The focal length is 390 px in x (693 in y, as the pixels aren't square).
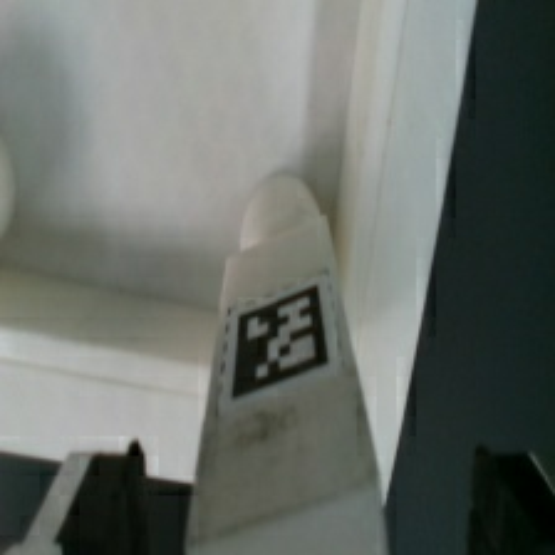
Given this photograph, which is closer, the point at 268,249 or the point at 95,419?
the point at 268,249

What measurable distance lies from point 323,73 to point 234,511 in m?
0.102

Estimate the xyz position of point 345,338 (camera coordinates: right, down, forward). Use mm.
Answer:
(13, 8, 81)

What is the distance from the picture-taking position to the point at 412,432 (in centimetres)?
18.0

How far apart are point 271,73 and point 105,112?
0.059 meters

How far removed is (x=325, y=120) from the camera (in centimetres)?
14.5

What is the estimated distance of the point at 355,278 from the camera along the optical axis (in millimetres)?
131

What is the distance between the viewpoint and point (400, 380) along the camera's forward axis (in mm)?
140

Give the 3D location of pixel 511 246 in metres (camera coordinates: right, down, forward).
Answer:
(0.096, -0.006, 0.165)

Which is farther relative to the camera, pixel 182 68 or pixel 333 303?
pixel 182 68

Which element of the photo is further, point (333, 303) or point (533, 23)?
point (533, 23)

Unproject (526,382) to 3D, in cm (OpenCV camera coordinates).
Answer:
(11.2, 2.8, 17.9)

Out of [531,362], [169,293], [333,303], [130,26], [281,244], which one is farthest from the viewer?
[531,362]

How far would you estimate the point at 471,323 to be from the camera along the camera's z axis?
0.560 ft

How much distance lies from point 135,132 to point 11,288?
0.183 feet

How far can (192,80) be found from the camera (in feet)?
0.456

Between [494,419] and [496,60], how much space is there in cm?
9.2

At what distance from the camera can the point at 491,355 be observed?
0.175 meters

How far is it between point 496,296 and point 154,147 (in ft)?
0.474

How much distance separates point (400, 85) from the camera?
0.388 feet

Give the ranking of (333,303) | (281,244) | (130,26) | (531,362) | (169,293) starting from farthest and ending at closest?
1. (531,362)
2. (169,293)
3. (130,26)
4. (281,244)
5. (333,303)

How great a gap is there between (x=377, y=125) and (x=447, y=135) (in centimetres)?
2.2

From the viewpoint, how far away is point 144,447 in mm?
140
